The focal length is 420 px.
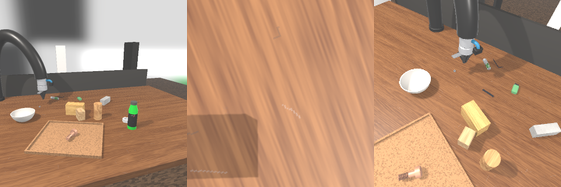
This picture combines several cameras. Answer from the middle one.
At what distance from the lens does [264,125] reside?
5.06 inches

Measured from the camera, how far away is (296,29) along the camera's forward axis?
130mm

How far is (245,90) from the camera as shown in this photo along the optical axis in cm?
12.8

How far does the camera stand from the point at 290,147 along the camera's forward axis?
13.0 centimetres
